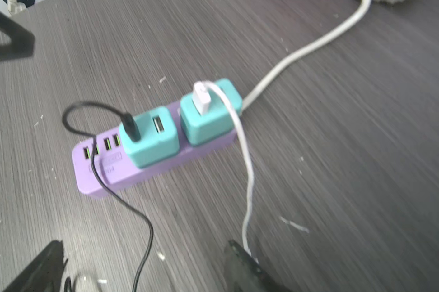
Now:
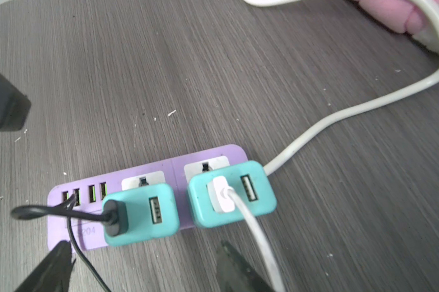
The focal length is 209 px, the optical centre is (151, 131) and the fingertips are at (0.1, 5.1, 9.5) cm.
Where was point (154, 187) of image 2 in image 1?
[155, 111]
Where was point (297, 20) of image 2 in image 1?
out of view
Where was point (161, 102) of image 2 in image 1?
[153, 73]
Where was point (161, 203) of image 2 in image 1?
[162, 118]
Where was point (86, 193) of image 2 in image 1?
[102, 144]
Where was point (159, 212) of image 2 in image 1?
[161, 125]
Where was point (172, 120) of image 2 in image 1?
[164, 85]
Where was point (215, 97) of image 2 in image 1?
[196, 61]
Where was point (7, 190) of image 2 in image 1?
[34, 165]
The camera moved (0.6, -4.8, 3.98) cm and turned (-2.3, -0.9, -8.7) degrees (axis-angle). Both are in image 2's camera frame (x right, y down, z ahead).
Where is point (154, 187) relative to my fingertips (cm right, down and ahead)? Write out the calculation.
Same point in image 1: (155, 111)
Lens distortion: small
Corrected for the turn = (155, 111) rotated by (2.3, 0.9, 8.7) degrees = (162, 104)
Parallax in y = 104 - 187 = -83 px
Pixels from centre = 104 - 131 = -27 px
Depth = (focal length * move down - pixels from centre * move ahead) / parallax = (209 * (-4.8) - (-27) * 3.98) / (-83) = (-1003.2 - (-107.46)) / (-83) = -895.74 / (-83) = 10.8 cm
Right of the camera ~ 0.1 cm
Down from the camera ~ 2.7 cm
From the fingertips = (right, down, depth) - fingertips = (0.1, 2.7, 10.8) - (0.1, 5.1, 9.5) = (0.0, -2.4, 1.3) cm
Is that point where the fingertips would close? no
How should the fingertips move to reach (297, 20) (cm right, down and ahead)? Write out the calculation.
Same point in image 1: out of view, so can't triangulate
Depth ~ 22.6 cm
Right of the camera ~ 15.9 cm
Down from the camera ~ -11.2 cm
From the fingertips = (right, down, depth) - fingertips = (15.9, -11.2, 22.6) - (0.1, 5.1, 9.5) = (15.8, -16.3, 13.1) cm
Is that point where the fingertips would close? no
